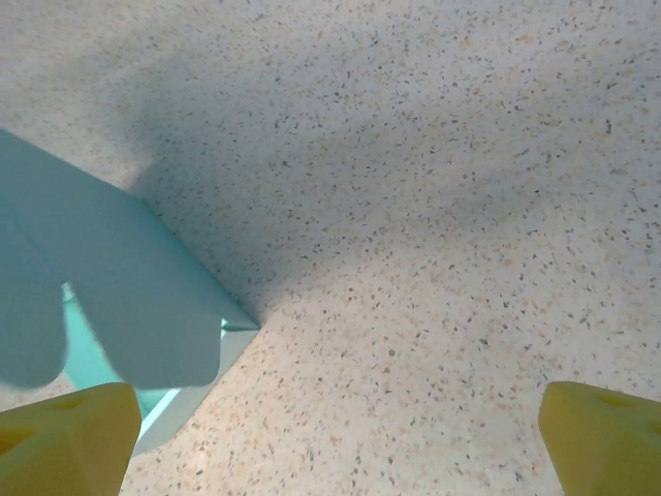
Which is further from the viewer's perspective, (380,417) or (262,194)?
(262,194)

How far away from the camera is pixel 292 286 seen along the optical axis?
0.26m

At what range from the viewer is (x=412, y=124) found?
0.25 metres

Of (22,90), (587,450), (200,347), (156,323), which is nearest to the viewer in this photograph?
(587,450)

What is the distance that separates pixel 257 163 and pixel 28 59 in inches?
12.45

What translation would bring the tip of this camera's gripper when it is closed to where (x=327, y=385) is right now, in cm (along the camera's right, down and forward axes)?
(-0.4, 4.5, 14.7)

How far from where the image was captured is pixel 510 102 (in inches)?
9.21

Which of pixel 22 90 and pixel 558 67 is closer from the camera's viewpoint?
pixel 558 67

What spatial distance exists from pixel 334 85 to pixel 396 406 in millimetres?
211

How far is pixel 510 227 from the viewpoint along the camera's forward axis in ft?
0.73

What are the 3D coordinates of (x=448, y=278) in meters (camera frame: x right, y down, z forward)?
(0.066, 0.015, 0.228)

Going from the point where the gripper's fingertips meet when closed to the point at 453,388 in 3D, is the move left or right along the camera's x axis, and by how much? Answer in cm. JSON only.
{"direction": "right", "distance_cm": 6.4}

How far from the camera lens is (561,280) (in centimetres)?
20.8

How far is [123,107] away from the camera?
13.66 inches

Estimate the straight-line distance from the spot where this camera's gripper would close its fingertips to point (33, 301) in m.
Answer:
0.10

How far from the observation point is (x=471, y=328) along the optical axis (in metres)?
0.22

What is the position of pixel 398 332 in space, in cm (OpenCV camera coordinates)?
(3.8, 4.6, 23.2)

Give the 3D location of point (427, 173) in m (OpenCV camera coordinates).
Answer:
(0.057, -0.048, 0.244)

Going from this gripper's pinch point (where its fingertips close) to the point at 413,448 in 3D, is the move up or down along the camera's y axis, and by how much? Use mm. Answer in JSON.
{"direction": "down", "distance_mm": 71}

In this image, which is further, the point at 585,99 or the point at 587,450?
the point at 585,99

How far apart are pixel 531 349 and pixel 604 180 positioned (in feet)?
0.32

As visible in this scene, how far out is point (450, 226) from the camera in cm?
23.3

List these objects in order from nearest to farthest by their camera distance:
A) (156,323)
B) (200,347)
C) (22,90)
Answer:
(156,323)
(200,347)
(22,90)

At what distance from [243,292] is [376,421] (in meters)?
0.12

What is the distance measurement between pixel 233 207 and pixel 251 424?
0.14m

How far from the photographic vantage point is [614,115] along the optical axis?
214mm

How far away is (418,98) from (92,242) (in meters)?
0.20
